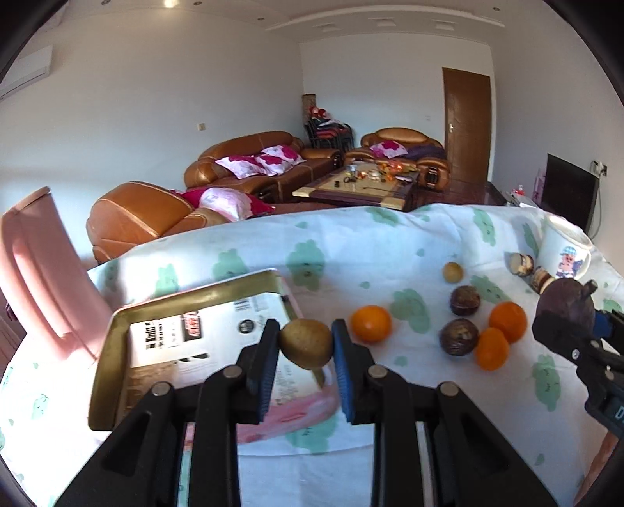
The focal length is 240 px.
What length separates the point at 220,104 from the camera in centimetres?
238.3

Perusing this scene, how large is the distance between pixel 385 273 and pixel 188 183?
2.550 meters

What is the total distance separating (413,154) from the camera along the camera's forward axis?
2.944 meters

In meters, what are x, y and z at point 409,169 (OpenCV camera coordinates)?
(1.036, -0.966, 2.065)

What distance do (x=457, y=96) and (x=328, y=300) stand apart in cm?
459.1

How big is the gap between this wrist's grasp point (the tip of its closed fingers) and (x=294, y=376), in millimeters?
85

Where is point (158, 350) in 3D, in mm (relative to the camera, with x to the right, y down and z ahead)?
(-160, 92, 214)

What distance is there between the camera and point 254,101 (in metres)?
2.841

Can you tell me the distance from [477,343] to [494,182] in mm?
4483

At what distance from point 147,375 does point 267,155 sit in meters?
2.839

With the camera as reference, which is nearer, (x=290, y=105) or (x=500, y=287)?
(x=500, y=287)

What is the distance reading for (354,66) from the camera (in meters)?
3.098

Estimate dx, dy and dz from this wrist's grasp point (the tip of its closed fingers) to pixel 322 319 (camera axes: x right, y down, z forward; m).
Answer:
(0.019, 0.021, 0.115)

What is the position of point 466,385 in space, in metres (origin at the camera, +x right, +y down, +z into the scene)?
(0.141, 0.104, 0.154)

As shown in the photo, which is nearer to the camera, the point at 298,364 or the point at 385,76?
the point at 298,364

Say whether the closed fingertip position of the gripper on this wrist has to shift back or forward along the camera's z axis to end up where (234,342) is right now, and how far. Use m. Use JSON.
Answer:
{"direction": "forward", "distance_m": 0.095}

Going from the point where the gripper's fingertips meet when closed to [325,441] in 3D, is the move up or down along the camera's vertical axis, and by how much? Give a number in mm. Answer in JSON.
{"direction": "down", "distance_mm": 93}

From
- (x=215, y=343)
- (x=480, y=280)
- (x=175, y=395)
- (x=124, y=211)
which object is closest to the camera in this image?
(x=175, y=395)

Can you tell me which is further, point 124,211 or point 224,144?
point 224,144

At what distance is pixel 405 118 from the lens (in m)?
3.302

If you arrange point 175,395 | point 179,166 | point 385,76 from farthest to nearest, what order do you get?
point 385,76 > point 179,166 > point 175,395

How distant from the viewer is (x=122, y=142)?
152.4cm

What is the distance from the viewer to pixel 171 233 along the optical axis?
0.934 m

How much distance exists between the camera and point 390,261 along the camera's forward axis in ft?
0.950

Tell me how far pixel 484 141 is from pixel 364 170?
304.3 centimetres

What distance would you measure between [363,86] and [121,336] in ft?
15.352

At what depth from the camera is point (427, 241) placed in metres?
0.286
